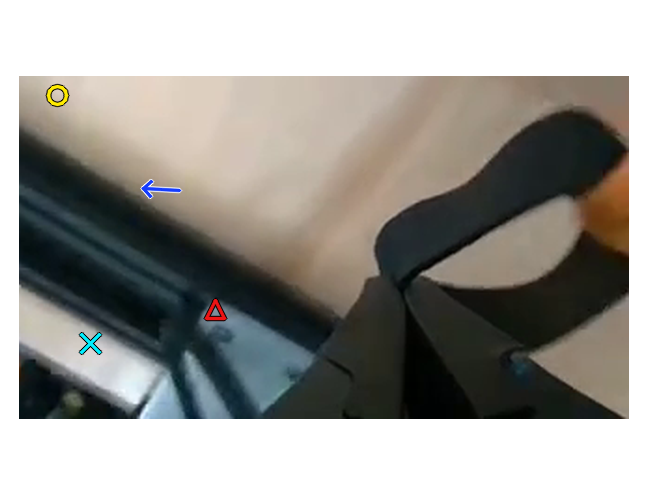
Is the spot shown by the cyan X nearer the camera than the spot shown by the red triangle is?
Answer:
no
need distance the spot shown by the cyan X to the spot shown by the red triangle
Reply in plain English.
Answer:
Taking depth into account, the spot shown by the cyan X and the spot shown by the red triangle are 0.121 meters apart.
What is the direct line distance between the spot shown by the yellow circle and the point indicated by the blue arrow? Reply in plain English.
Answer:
The spot shown by the yellow circle and the point indicated by the blue arrow sit about 0.041 meters from each other.
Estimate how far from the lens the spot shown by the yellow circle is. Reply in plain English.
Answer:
The camera depth at the spot shown by the yellow circle is 0.194 meters.
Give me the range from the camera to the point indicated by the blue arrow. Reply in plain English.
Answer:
The picture puts the point indicated by the blue arrow at a depth of 0.214 meters.
